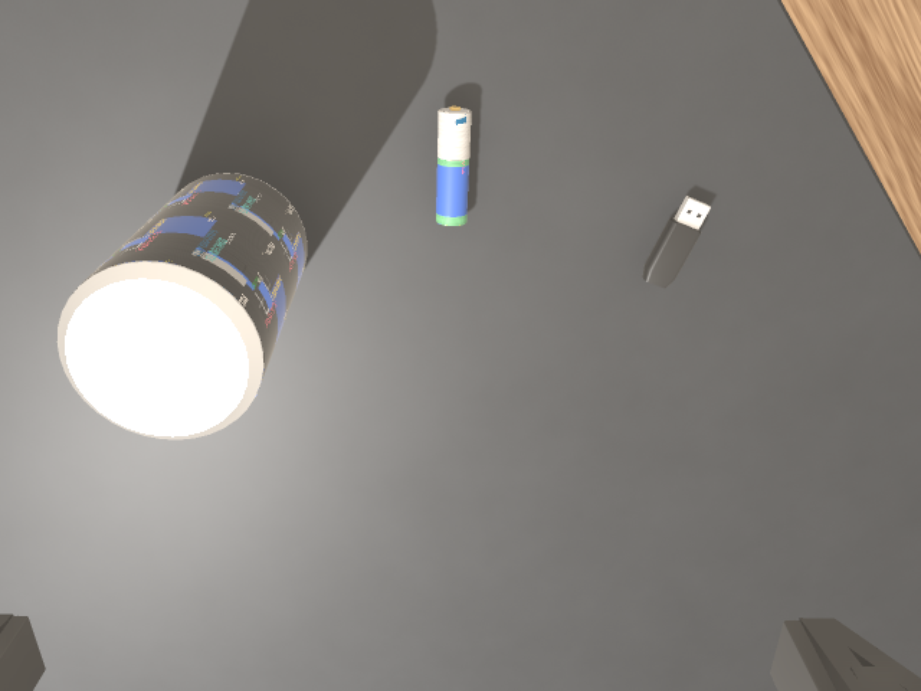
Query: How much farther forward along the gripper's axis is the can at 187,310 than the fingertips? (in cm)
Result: 14.8 centimetres
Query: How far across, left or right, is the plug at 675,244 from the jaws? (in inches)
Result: right: 4.3 inches
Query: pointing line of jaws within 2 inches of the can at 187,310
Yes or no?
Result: no
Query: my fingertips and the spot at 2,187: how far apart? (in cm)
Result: 33.1 centimetres
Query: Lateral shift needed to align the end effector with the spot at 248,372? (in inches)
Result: left: 2.5 inches
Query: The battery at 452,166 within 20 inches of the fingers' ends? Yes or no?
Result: yes
